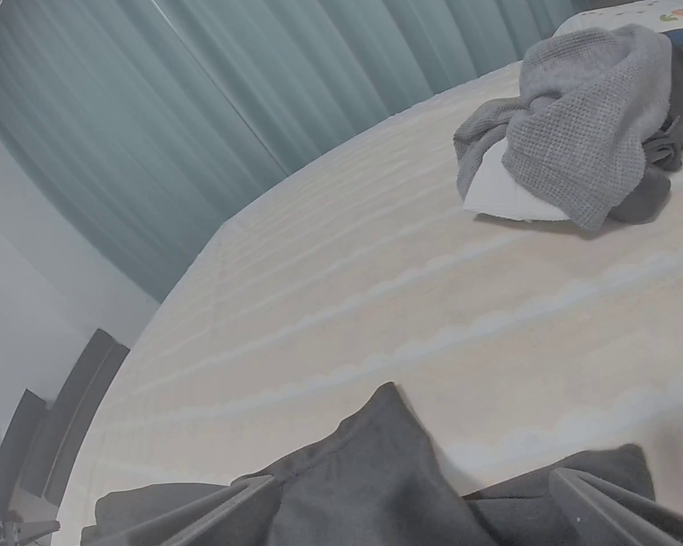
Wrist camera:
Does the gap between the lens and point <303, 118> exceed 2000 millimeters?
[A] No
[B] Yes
A
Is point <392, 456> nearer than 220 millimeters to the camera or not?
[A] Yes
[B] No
A
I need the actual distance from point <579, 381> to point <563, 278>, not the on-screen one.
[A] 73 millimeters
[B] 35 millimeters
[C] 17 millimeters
A
